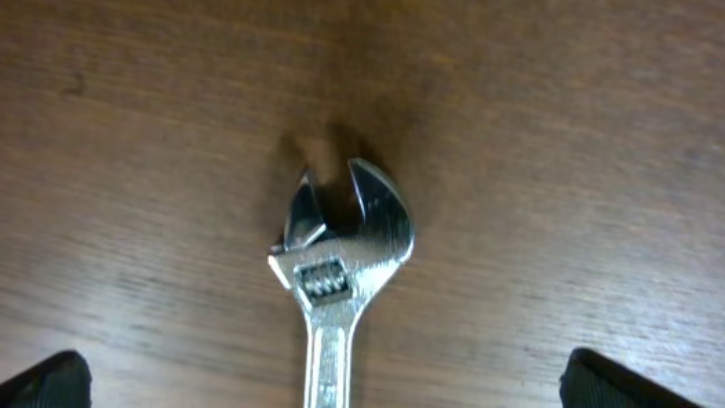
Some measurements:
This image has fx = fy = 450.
Looking at this photo, is the surface at (73, 19) or the surface at (150, 324) farther from where the picture was taken? -> The surface at (150, 324).
Compute the depth of the surface at (444, 110) in camera coordinates. (Unit: metres) No need to be exact. -> 0.13 m.
What's the distance to the surface at (268, 237) from the camera position, in metres? No need to be exact. -> 0.14 m.
I'm checking: the surface at (434, 330) further than 0.31 m from the camera? (yes/no) -> No.
How far is the surface at (39, 141) from me, looking through this camera, in metres? No need to be exact. -> 0.13 m.
